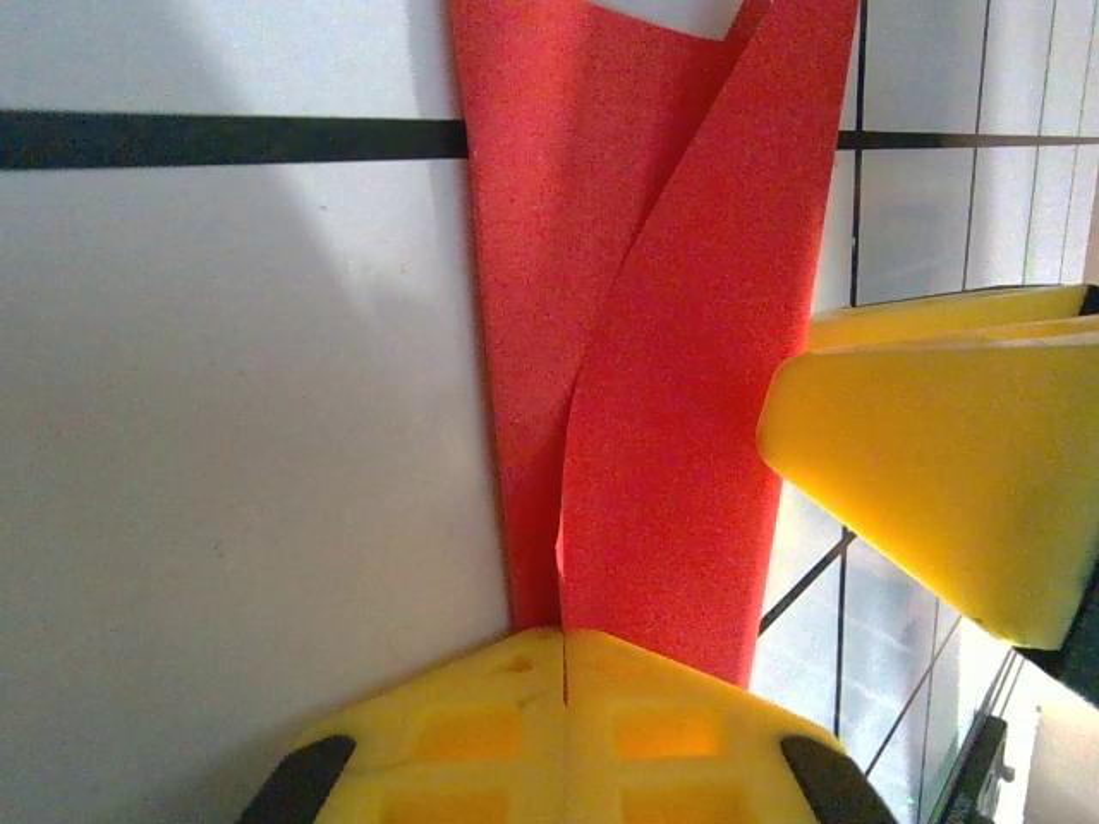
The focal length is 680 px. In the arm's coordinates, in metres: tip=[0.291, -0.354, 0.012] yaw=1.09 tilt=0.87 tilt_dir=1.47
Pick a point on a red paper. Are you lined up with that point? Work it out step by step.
Red paper: pixel (661, 344)
Where the gripper would land if it went straight down: (538, 654)
Gap right in the image ≈ 0.016 m
Gap up in the image ≈ 0.043 m
Image right, in the arm's axes = (cos(yaw), sin(yaw)) = (cos(1.09), sin(1.09)) = (0.462, 0.887)
Image up, in the arm's axes = (-sin(yaw), cos(yaw)) = (-0.887, 0.462)
Move = gap right × image right + gap up × image up = 0.016 × (0.462, 0.887) + 0.043 × (-0.887, 0.462) = (-0.031, 0.034) m
New position = tip + move = (0.291, -0.354) + (-0.031, 0.034) = (0.260, -0.320) m
Length of the move = √((-0.031)² + 0.034²) = 0.046 m
Lined up (within 0.02 m)? 0.046 ≥ 0.02, so no
